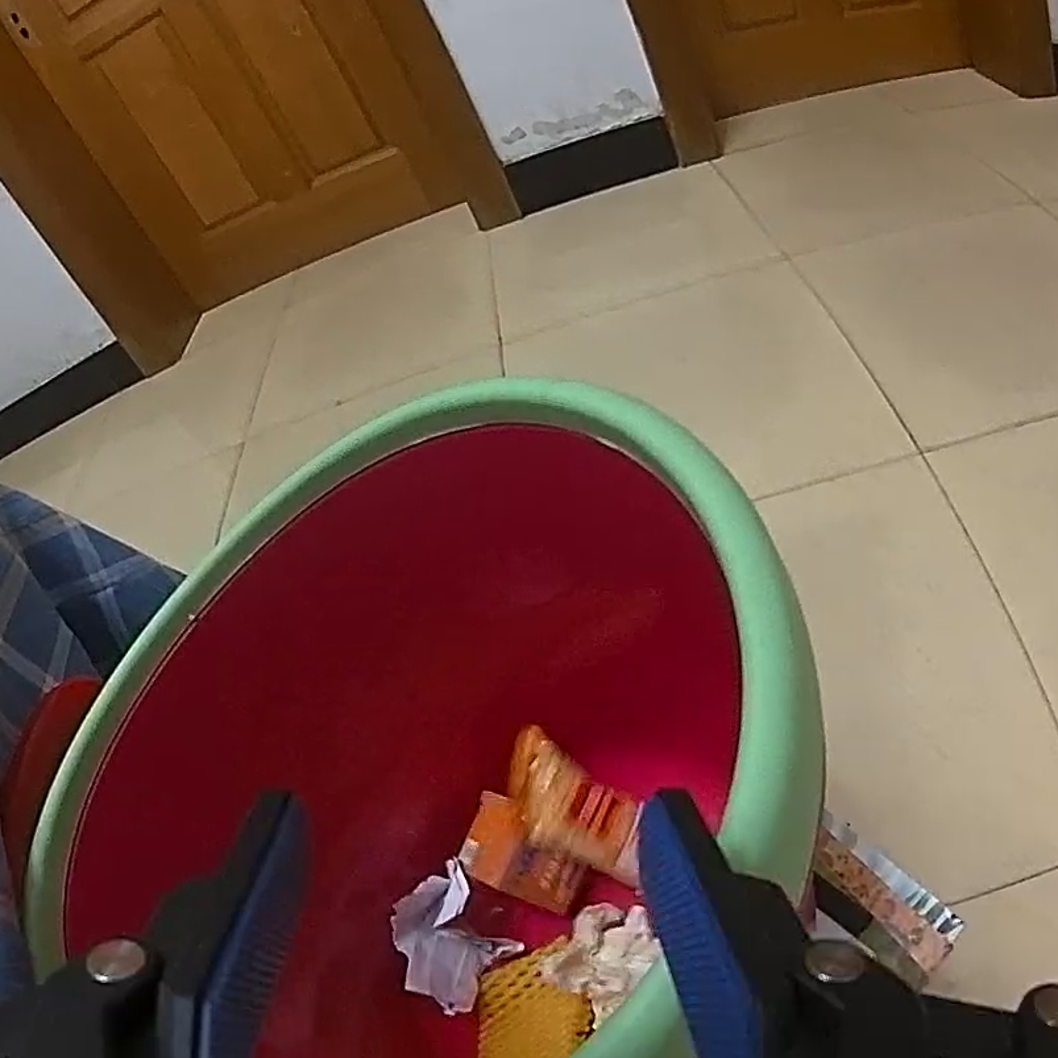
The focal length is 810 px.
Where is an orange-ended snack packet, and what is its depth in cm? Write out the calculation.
Pixel: (571, 814)
Opposite edges: (550, 848), (599, 784)
Size in pixels = √((599 - 550)² + (848 - 784)²) = 81 px
Real size ≈ 3.9 cm
Depth = focal length · real size / size in pixels = 810 · 3.9 / 81 = 39.0 cm
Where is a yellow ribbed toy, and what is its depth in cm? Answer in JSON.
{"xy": [534, 1023], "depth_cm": 34.1}
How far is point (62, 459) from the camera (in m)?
1.77
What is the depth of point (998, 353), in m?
0.86
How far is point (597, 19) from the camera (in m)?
1.23
